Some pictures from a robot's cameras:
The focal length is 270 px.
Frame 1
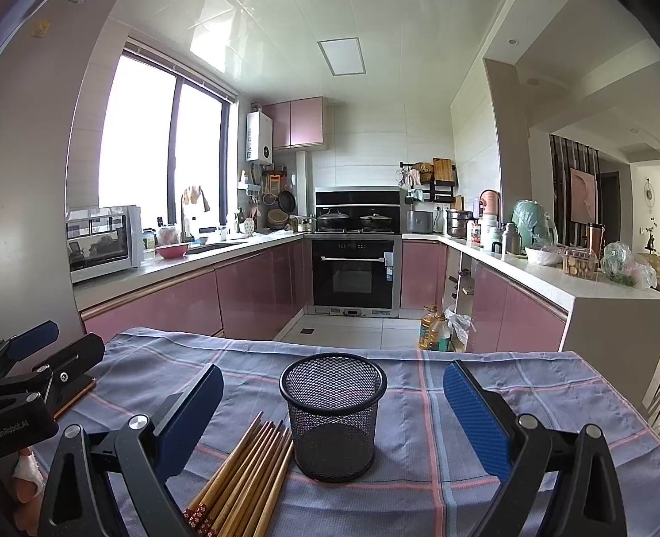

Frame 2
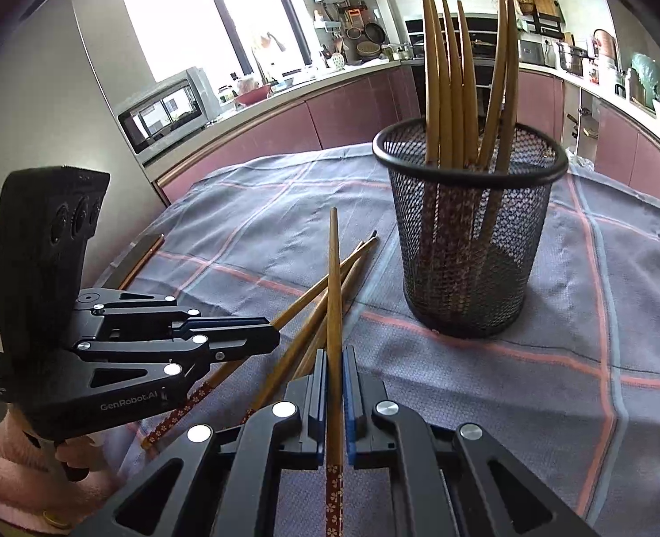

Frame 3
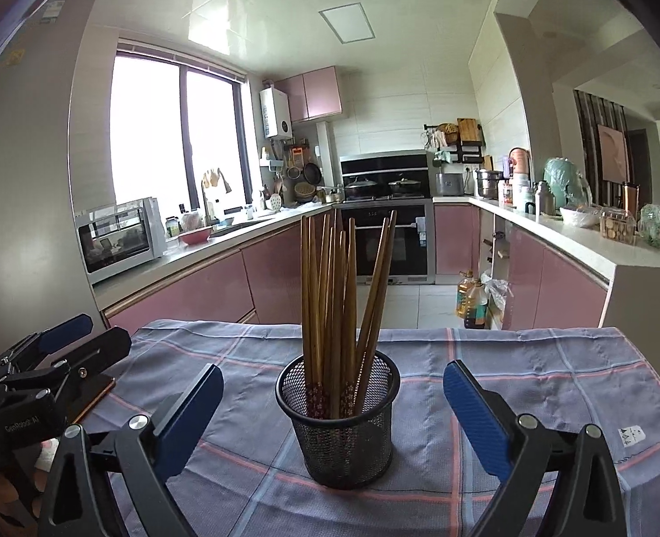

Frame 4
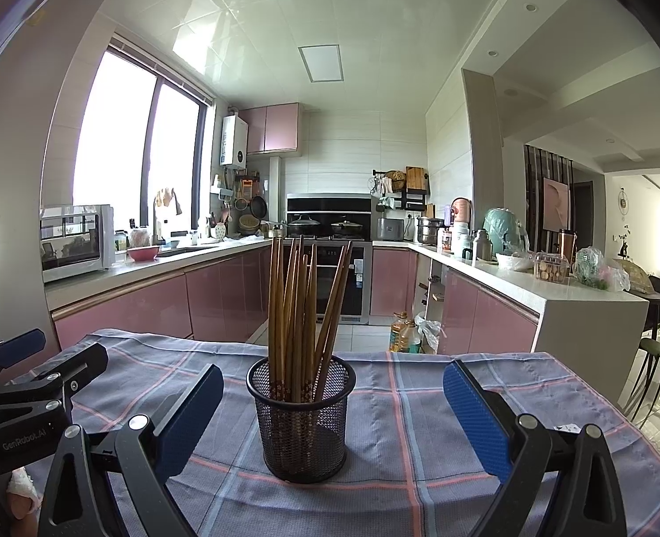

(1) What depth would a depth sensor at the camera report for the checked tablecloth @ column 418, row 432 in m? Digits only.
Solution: 0.245
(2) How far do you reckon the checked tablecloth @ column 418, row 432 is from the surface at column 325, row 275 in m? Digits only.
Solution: 2.268
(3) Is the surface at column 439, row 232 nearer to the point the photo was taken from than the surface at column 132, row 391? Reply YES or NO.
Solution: NO
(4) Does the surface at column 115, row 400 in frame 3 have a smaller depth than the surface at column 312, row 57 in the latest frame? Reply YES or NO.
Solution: YES
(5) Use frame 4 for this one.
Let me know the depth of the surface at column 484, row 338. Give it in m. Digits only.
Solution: 0.824
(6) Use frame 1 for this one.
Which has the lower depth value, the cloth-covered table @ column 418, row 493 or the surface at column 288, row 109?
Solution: cloth-covered table @ column 418, row 493
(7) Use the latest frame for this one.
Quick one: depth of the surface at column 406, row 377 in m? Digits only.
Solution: 0.354
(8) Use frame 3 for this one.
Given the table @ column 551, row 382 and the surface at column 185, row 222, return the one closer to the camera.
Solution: table @ column 551, row 382
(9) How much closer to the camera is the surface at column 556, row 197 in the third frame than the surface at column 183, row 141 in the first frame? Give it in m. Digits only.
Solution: 0.707
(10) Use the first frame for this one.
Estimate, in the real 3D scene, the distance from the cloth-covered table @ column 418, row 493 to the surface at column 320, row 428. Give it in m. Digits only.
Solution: 0.112
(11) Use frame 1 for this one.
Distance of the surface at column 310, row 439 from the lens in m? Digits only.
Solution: 0.189
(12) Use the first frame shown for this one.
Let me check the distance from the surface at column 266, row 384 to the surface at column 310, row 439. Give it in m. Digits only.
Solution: 0.179
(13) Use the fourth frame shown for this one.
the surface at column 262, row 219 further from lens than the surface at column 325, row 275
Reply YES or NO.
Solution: YES
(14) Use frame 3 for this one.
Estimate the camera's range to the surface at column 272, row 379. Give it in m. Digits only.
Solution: 0.329
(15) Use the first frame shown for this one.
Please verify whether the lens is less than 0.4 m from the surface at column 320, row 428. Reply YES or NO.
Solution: YES
